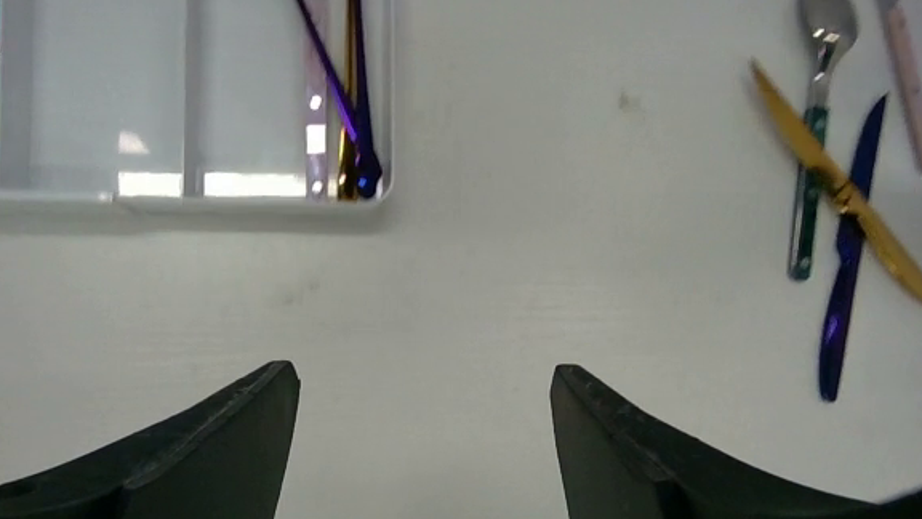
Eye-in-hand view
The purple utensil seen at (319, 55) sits 24.9cm from the gripper's fingertips.
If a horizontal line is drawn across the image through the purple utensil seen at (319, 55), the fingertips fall below it.
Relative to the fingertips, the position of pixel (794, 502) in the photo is lower.
